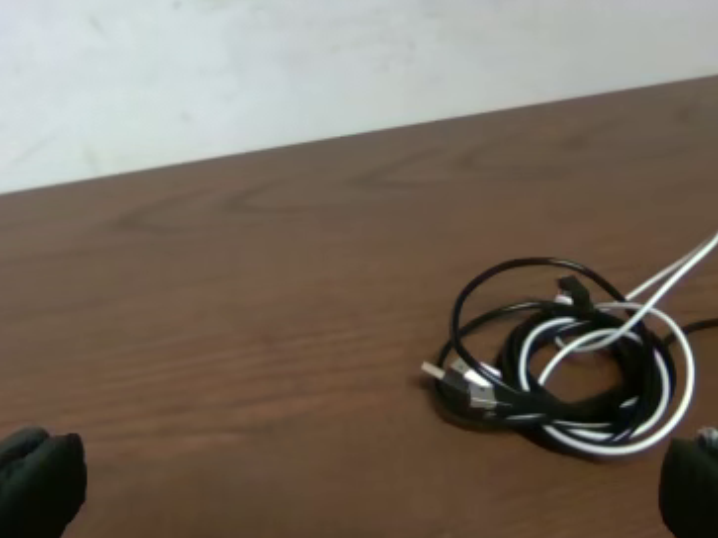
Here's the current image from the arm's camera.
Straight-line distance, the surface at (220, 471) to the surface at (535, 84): 51.1 cm.
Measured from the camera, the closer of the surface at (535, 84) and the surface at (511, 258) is the surface at (511, 258).
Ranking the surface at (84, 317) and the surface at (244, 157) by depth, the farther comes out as the surface at (244, 157).
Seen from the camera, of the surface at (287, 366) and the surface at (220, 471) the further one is the surface at (287, 366).
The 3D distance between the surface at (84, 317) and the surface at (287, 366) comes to 14.8 cm.
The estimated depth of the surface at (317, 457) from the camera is 30.9 cm.
